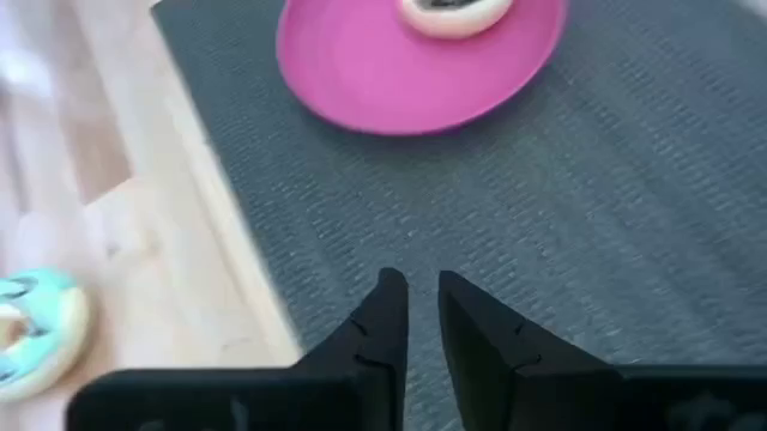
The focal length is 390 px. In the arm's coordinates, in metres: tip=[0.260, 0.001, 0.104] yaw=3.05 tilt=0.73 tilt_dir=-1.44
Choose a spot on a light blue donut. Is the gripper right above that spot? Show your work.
Light blue donut: pixel (32, 289)
Spot straight below the gripper: (445, 323)
Error right in the picture ~ -0.257 m
Error up in the picture ~ 0.021 m
Picture right, in the arm's axes = (cos(yaw), sin(yaw)) = (cos(3.05), sin(3.05)) = (-0.996, 0.091)
Picture up, in the arm's axes = (-sin(yaw), cos(yaw)) = (-0.091, -0.996)
Move = error right * picture right + error up * picture up = -0.257 * (-0.996, 0.091) + 0.021 * (-0.091, -0.996) = (0.254, -0.044) m
Target = tip + move = (0.260, 0.001) + (0.254, -0.044) = (0.514, -0.043) m
Length of the move = sqrt(0.254**2 + (-0.044)**2) = 0.258 m
Lined up (within 0.02 m)? 0.258 >= 0.02, so no
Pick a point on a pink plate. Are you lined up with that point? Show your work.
Pink plate: pixel (390, 82)
Spot straight below the gripper: (445, 323)
Error right in the picture ~ -0.030 m
Error up in the picture ~ 0.164 m
Picture right, in the arm's axes = (cos(yaw), sin(yaw)) = (cos(3.05), sin(3.05)) = (-0.996, 0.091)
Picture up, in the arm's axes = (-sin(yaw), cos(yaw)) = (-0.091, -0.996)
Move = error right * picture right + error up * picture up = -0.030 * (-0.996, 0.091) + 0.164 * (-0.091, -0.996) = (0.015, -0.166) m
Target = tip + move = (0.260, 0.001) + (0.015, -0.166) = (0.275, -0.165) m
Length of the move = sqrt(0.015**2 + (-0.166)**2) = 0.167 m
Lined up (within 0.02 m)? 0.167 >= 0.02, so no
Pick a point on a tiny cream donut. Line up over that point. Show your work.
Tiny cream donut: pixel (446, 18)
Spot straight below the gripper: (445, 323)
Error right in the picture ~ 0.012 m
Error up in the picture ~ 0.190 m
Picture right, in the arm's axes = (cos(yaw), sin(yaw)) = (cos(3.05), sin(3.05)) = (-0.996, 0.091)
Picture up, in the arm's axes = (-sin(yaw), cos(yaw)) = (-0.091, -0.996)
Move = error right * picture right + error up * picture up = 0.012 * (-0.996, 0.091) + 0.190 * (-0.091, -0.996) = (-0.029, -0.188) m
Target = tip + move = (0.260, 0.001) + (-0.029, -0.188) = (0.231, -0.187) m
Length of the move = sqrt((-0.029)**2 + (-0.188)**2) = 0.190 m
Lined up already (within 0.02 m)? 0.190 >= 0.02, so no
